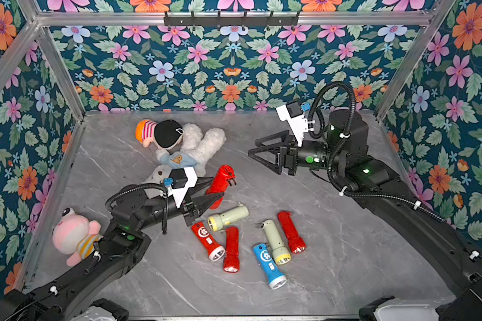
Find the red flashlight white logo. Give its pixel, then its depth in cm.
(216, 252), 84.4 cm
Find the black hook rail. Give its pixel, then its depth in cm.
(191, 21), 93.5 cm
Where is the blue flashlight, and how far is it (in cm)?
(277, 280), 79.6 cm
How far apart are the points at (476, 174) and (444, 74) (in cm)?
30.4
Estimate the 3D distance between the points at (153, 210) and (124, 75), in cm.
63.4
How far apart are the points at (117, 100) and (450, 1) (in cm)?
112.3
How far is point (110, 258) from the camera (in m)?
0.56
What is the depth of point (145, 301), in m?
0.81
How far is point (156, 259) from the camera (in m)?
0.88
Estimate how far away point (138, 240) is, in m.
0.64
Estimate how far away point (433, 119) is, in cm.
98.1
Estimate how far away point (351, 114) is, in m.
0.53
